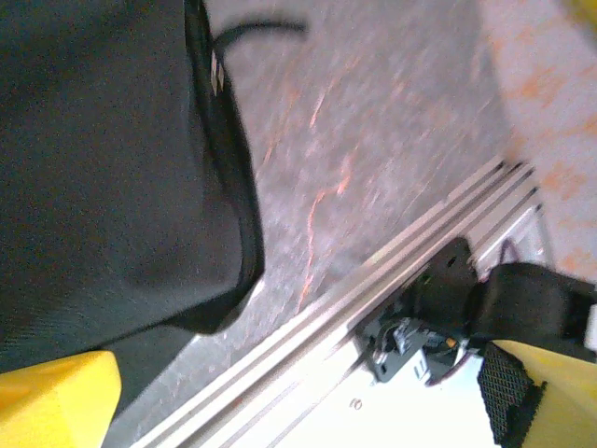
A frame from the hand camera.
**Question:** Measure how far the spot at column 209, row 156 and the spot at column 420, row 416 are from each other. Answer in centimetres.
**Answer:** 38.2

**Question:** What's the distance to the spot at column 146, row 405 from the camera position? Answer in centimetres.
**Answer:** 24.4

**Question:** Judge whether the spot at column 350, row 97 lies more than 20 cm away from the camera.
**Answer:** yes

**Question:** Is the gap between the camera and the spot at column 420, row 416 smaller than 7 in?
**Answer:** no

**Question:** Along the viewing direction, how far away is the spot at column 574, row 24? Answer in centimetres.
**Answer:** 44.2

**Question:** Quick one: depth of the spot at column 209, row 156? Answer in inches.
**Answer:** 6.8

